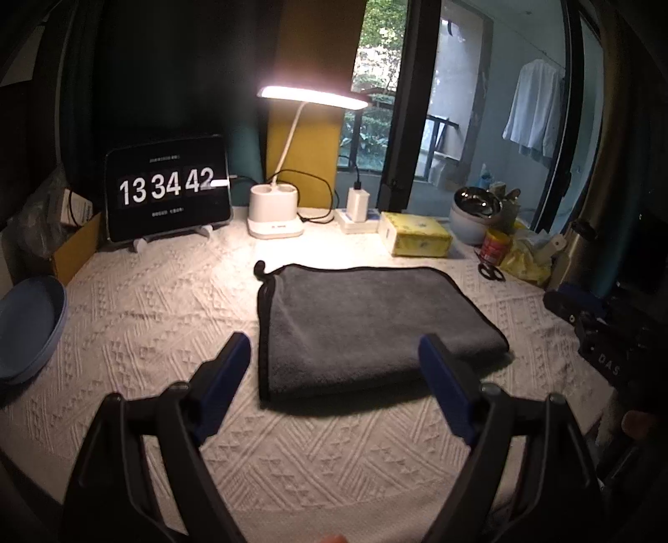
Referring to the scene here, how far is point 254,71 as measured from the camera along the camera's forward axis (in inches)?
13.12

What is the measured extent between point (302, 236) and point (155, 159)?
32.5 centimetres

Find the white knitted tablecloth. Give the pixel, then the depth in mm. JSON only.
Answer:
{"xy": [146, 301], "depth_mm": 268}

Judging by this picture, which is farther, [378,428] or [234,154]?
[234,154]

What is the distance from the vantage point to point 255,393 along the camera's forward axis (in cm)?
20.6

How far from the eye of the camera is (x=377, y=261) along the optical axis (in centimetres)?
42.7

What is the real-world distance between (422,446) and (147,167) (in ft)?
1.856

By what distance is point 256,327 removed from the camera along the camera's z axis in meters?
0.274

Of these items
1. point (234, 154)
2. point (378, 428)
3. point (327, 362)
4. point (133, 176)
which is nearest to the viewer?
point (378, 428)

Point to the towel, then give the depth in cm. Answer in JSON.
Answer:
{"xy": [368, 326], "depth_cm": 28.4}

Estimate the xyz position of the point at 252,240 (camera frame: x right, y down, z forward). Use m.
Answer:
(-0.139, -0.052, 0.433)

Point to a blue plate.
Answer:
(29, 326)

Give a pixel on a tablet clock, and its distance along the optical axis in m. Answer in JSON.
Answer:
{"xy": [167, 192], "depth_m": 0.379}

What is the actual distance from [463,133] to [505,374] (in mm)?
2372

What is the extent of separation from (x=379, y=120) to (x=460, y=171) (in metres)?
0.890

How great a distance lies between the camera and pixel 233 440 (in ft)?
0.536

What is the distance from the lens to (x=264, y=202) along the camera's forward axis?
0.449 m

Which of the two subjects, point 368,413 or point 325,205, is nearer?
point 368,413

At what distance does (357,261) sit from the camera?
0.418m

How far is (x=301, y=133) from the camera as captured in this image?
16.44 inches

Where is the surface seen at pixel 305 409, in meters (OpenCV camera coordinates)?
(-0.023, 0.123, 0.201)

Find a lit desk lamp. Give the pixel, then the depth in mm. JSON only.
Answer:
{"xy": [278, 209], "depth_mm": 463}
